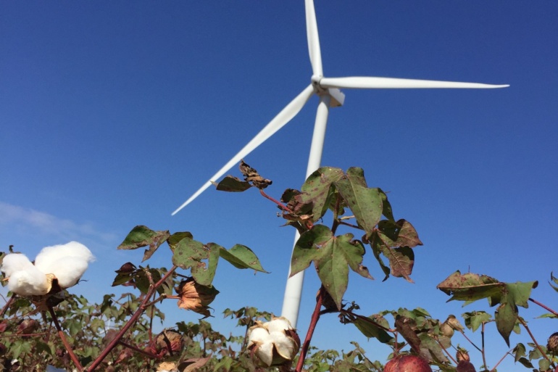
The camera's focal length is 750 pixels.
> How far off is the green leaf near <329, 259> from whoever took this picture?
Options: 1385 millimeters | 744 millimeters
744 millimeters
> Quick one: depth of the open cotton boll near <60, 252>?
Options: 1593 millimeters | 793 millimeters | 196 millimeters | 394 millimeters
793 millimeters
